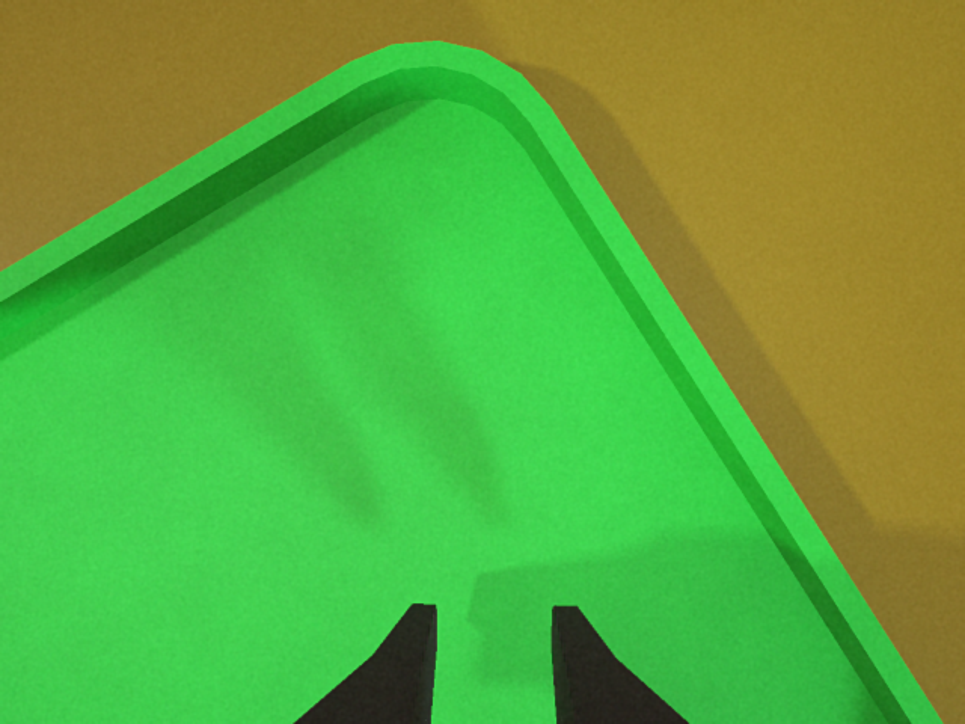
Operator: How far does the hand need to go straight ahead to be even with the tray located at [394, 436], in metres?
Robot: 0.024
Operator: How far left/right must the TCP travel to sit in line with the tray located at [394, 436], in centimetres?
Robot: left: 2.2
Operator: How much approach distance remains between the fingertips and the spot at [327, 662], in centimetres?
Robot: 0.9
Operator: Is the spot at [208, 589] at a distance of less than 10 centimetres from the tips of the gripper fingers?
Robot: yes
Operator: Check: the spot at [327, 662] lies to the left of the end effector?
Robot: yes
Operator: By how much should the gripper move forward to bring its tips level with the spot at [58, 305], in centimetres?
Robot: 3.2
